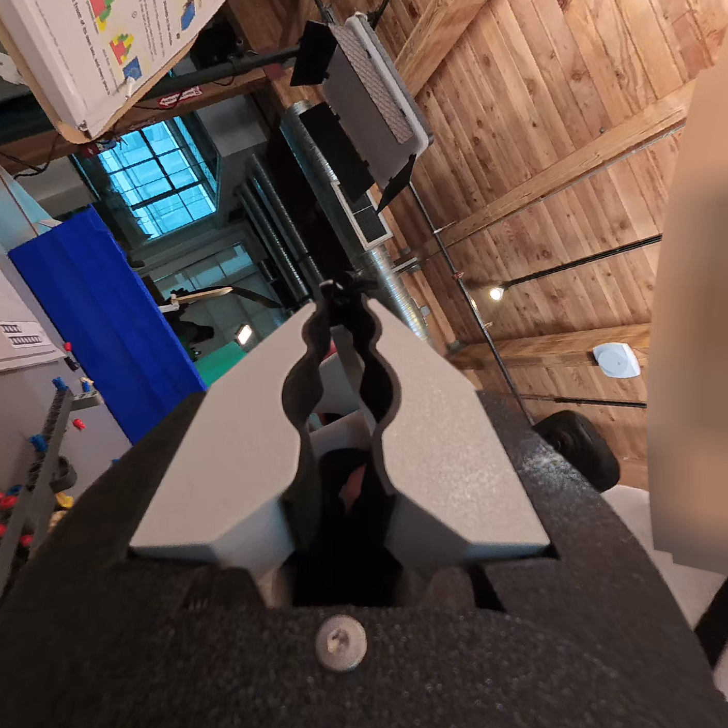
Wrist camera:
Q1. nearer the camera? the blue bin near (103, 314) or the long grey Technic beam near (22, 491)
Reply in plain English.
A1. Comparing the blue bin near (103, 314) and the long grey Technic beam near (22, 491), the smaller distance from the camera belongs to the long grey Technic beam.

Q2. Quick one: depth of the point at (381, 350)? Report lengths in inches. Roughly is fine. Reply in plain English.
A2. The estimated depth of the point at (381, 350) from the camera is 4 inches.

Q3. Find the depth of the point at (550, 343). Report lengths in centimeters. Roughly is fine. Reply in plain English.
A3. The point at (550, 343) lies at roughly 354 centimeters from the camera.

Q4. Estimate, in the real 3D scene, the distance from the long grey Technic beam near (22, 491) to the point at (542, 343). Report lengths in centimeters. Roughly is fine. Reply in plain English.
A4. The actual distance between the long grey Technic beam near (22, 491) and the point at (542, 343) is close to 384 centimeters.

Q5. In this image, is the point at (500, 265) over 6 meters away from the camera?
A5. No.

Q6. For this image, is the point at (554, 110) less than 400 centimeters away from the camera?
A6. Yes.

